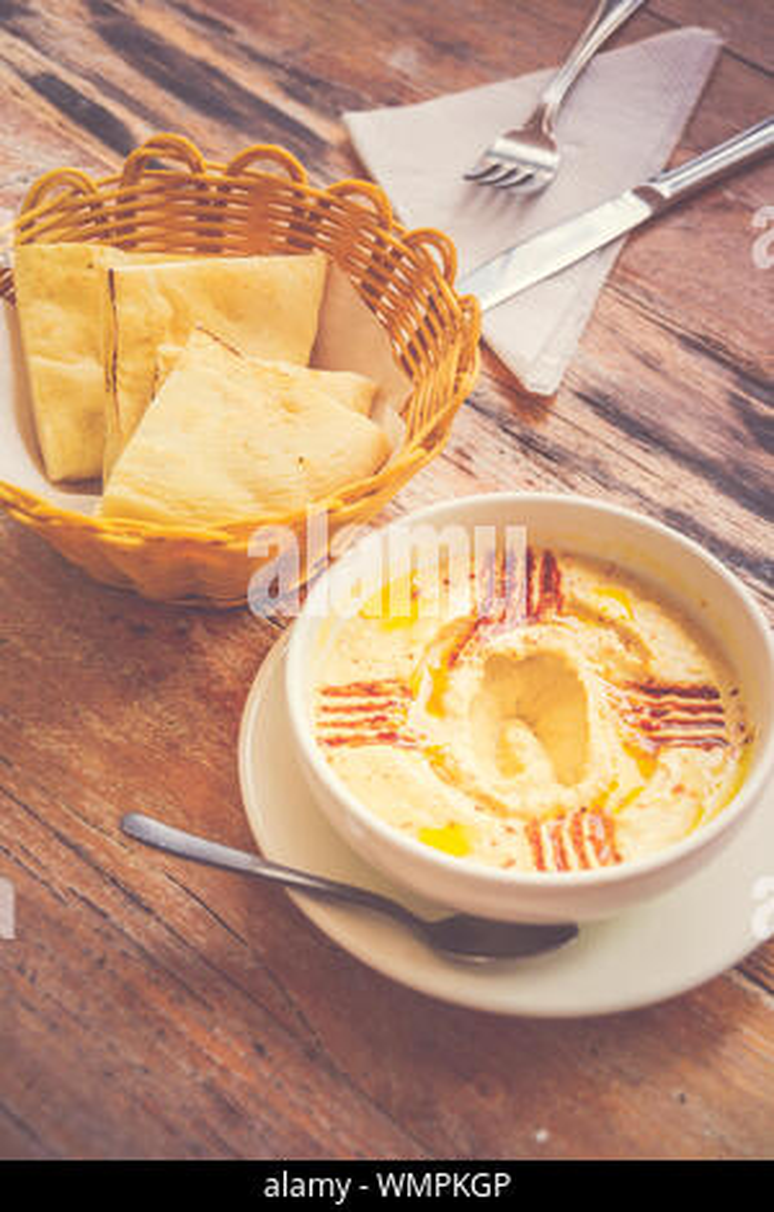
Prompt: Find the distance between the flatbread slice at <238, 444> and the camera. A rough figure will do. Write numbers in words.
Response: fifty-four centimetres

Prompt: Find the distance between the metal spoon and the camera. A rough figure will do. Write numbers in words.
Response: forty-seven centimetres

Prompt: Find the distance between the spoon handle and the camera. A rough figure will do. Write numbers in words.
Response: forty-seven centimetres

